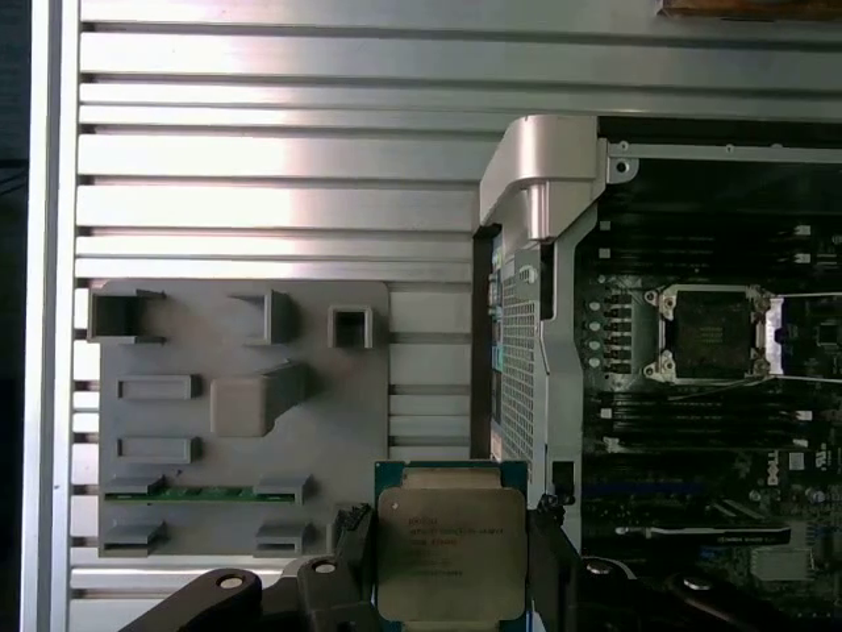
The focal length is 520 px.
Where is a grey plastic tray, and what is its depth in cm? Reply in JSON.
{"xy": [237, 410], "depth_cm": 25.6}
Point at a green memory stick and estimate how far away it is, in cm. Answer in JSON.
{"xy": [199, 495], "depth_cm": 37.8}
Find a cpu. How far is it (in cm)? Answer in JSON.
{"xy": [449, 552], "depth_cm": 14.9}
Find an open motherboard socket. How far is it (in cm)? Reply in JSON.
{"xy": [711, 337], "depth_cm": 38.7}
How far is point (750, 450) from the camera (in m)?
0.387
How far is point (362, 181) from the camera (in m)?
0.404
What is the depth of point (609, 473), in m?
0.384
